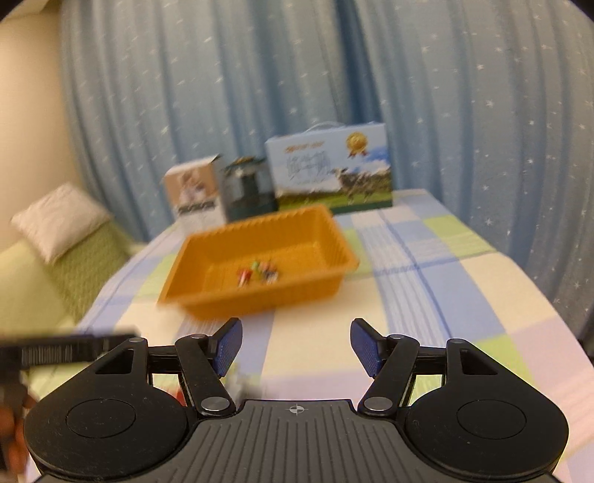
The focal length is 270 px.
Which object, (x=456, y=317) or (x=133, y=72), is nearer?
(x=456, y=317)

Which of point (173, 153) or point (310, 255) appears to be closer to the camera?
point (310, 255)

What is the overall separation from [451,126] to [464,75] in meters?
0.165

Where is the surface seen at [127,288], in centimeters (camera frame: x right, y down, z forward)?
(-35.9, 6.8, 51.4)

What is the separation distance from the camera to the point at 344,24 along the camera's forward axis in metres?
0.596

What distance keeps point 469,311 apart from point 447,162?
570 mm

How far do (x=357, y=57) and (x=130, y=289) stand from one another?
868 mm

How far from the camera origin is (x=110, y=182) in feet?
4.047

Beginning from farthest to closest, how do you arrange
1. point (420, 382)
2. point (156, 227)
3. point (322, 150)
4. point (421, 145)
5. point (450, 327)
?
point (156, 227), point (421, 145), point (322, 150), point (450, 327), point (420, 382)

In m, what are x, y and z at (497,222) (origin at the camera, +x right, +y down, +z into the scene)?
(0.640, -0.110, 0.710)

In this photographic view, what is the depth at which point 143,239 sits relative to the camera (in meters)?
1.392

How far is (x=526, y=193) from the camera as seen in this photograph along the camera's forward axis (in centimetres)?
64.7

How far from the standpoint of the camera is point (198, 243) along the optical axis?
501 mm

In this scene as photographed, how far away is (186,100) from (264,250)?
776mm

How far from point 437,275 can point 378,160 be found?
324 millimetres

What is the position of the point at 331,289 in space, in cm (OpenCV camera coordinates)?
(4.8, 4.4, 37.0)

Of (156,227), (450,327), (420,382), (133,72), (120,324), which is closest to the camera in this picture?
(420,382)

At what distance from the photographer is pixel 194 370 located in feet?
0.234

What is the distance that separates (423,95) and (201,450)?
0.858 metres

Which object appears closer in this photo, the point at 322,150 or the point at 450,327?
the point at 450,327

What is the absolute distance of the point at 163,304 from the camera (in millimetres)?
334

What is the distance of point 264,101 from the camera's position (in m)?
0.809

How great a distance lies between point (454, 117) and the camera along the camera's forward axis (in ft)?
2.035
